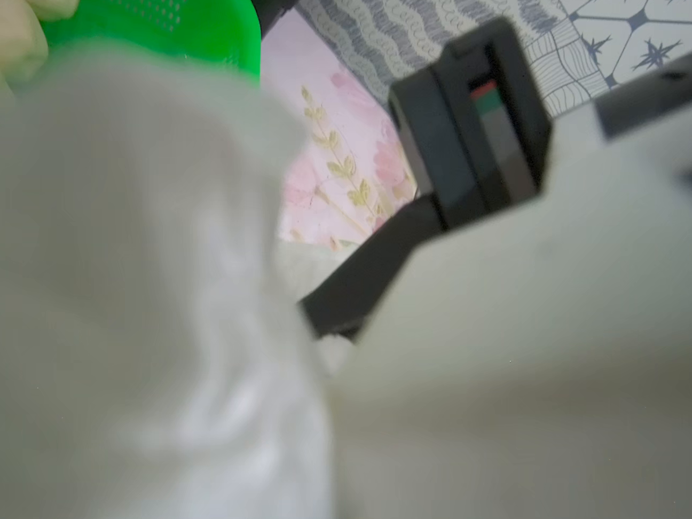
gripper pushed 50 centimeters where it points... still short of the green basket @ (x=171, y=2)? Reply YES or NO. NO
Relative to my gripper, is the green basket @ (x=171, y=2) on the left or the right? left
